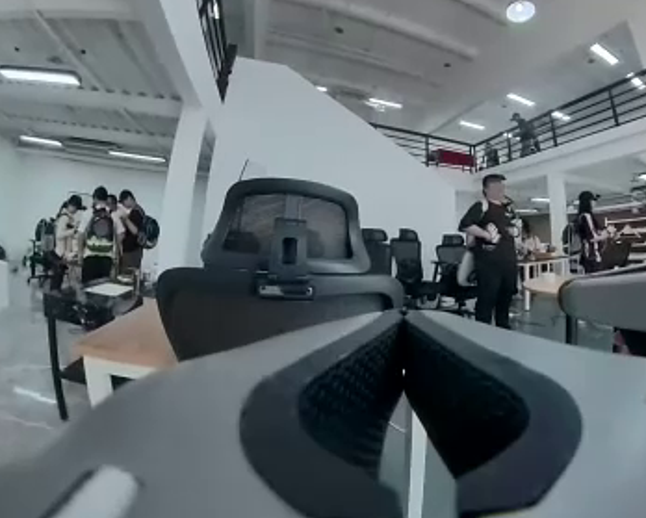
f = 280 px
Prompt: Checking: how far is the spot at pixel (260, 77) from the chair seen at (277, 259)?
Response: 4.24 m

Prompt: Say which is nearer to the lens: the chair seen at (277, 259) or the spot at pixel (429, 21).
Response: the chair seen at (277, 259)

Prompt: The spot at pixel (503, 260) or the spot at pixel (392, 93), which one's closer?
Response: the spot at pixel (503, 260)

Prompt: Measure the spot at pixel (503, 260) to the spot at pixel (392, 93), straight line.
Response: 8.06 m

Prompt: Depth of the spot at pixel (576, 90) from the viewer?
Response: 4.62 m

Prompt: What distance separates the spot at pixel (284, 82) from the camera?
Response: 3.77 m

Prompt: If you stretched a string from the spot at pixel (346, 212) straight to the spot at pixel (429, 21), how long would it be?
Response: 7.04 m

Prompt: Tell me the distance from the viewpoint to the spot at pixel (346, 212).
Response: 0.61 m

